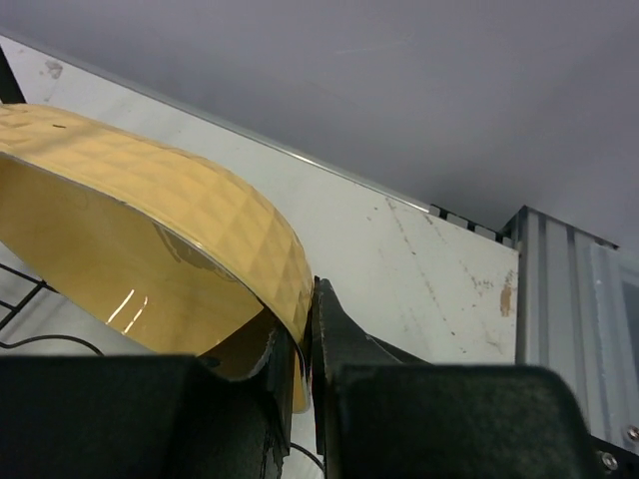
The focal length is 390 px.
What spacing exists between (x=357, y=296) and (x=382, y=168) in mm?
153

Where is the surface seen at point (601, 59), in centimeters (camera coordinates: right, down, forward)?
(18.5, -12.3, 25.8)

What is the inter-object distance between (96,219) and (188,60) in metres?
0.265

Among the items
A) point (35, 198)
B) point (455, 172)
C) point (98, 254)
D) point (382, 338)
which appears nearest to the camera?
point (35, 198)

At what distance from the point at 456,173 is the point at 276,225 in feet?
0.963

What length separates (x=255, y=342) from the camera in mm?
87

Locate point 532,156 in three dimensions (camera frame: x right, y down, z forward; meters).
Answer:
(0.175, -0.073, 0.326)

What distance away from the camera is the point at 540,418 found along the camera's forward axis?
30mm

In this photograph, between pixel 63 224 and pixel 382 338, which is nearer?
pixel 63 224

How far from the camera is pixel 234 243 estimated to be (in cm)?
9.2

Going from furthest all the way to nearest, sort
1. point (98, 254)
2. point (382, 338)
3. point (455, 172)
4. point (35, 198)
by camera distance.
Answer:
point (455, 172) > point (382, 338) > point (98, 254) > point (35, 198)

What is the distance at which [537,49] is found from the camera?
0.875 feet

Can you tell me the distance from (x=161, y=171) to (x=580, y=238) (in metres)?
0.391

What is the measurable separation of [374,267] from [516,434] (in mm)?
275

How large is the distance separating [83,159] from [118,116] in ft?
0.950

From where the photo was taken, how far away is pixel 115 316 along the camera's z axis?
0.593 ft

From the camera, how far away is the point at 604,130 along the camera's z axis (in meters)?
0.292

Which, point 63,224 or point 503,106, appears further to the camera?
point 503,106

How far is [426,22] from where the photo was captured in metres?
0.279

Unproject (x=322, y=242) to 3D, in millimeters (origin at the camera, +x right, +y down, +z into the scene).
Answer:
(-2, 0, 305)

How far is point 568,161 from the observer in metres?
0.320

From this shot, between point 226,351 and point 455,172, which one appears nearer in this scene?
point 226,351

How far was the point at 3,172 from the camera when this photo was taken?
0.456 ft
